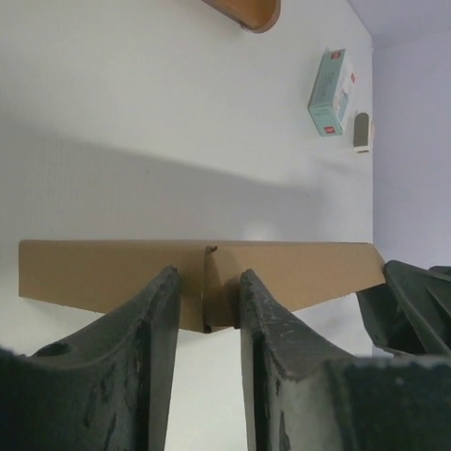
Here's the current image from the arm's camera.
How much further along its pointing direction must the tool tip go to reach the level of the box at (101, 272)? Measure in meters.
0.018 meters
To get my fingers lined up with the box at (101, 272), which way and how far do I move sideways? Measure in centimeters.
5.0 centimeters left
